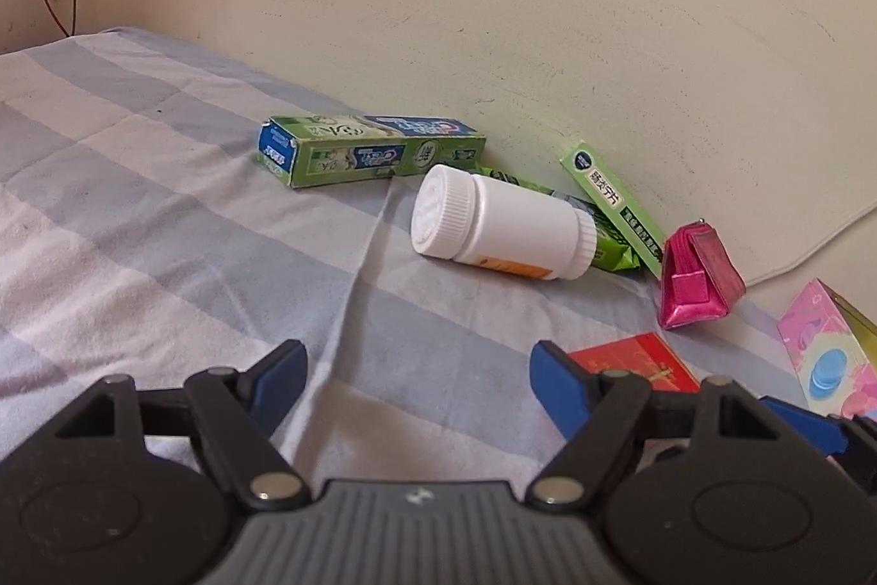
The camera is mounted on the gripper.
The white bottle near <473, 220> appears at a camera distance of twenty-five centimetres.
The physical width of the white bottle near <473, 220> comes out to five centimetres.
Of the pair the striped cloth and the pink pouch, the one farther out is the pink pouch.
